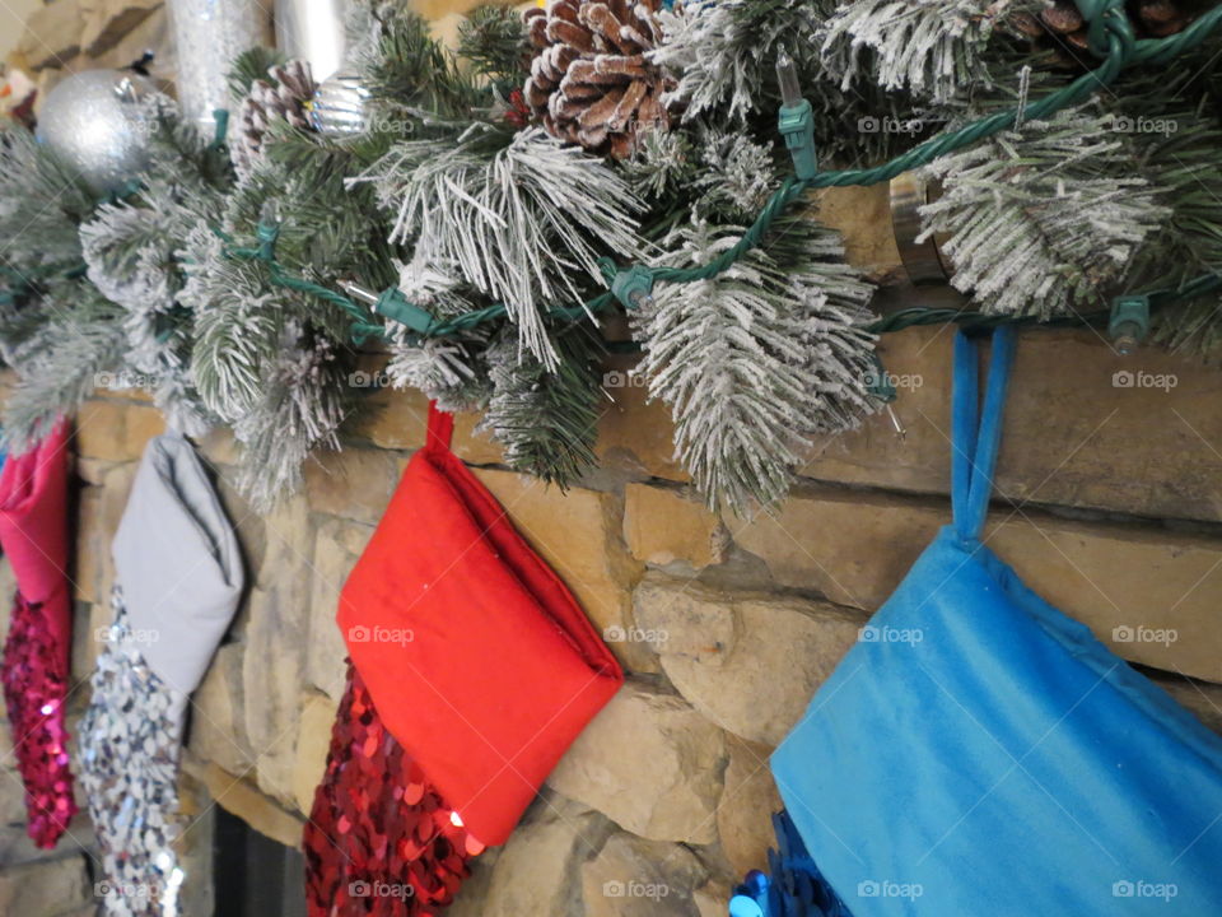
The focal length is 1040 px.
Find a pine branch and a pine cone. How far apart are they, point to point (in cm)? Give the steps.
Pine branch: pixel (756, 358), depth ≈ 36.3 cm
Pine cone: pixel (270, 108), depth ≈ 52.9 cm
Gap in the image plane ≈ 26.6 cm
Depth gap = 52.9 - 36.3 = 16.6 cm
Straight-line distance = sqrt(gap in the image plane^2 + depth gap^2) = sqrt(26.6^2 + 16.6^2) = 31.4 cm
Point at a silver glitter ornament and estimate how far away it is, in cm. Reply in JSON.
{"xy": [99, 126], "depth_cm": 66.6}
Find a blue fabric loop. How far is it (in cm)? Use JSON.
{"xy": [976, 431], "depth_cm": 42.9}
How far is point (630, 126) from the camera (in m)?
0.404
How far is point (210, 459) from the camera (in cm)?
82.2
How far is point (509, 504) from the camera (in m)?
0.598
